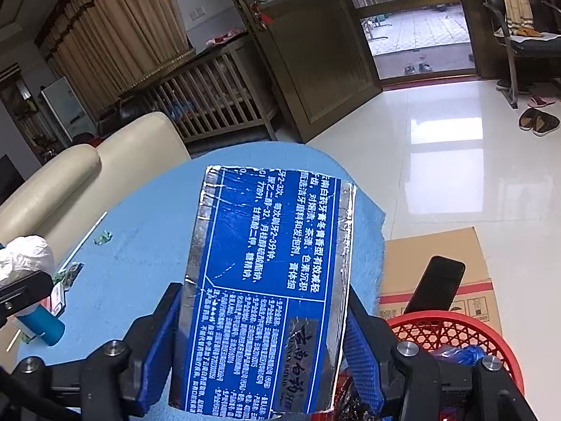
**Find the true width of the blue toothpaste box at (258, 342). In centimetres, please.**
5.2 cm

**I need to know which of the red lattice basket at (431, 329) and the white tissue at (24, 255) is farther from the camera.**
the red lattice basket

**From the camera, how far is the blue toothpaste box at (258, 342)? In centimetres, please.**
8.7 cm

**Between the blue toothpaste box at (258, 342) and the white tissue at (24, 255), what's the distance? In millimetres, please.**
178 mm

